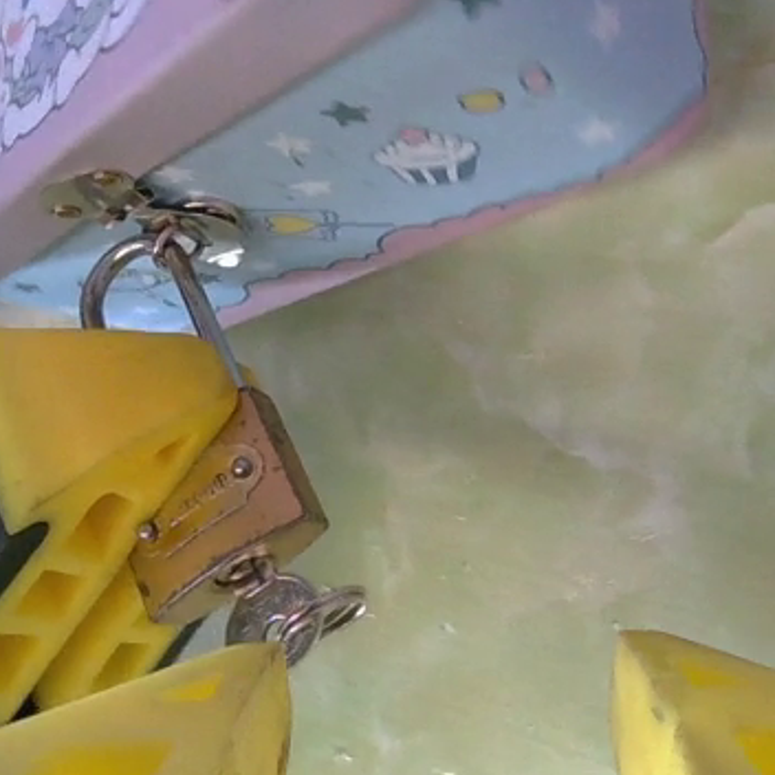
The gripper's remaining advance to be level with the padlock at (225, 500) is 0.04 m.
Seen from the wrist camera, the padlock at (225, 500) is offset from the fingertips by 0.03 m to the left.
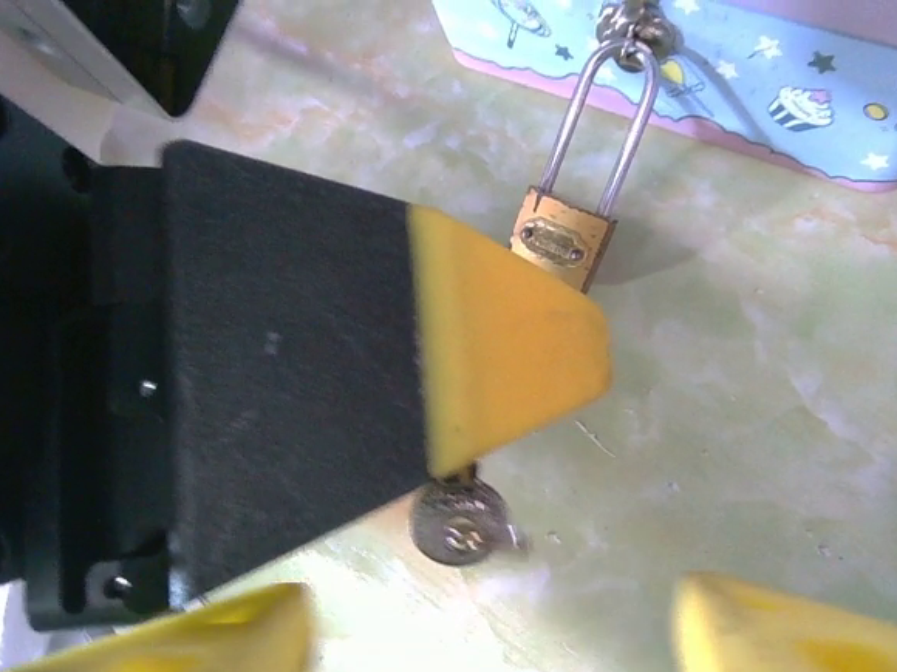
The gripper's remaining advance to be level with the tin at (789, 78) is 0.11 m.
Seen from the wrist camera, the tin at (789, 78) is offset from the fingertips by 0.08 m to the right.
